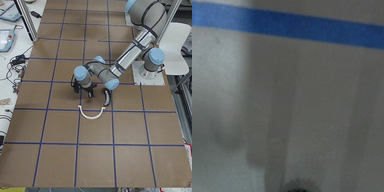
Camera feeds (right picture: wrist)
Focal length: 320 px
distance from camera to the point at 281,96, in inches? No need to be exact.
6in
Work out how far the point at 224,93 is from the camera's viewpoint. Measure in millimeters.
146mm
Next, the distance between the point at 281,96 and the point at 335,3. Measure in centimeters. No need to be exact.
5cm
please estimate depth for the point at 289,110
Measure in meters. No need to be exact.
0.15m
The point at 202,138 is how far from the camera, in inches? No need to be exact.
6in
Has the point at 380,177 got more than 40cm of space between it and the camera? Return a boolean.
false
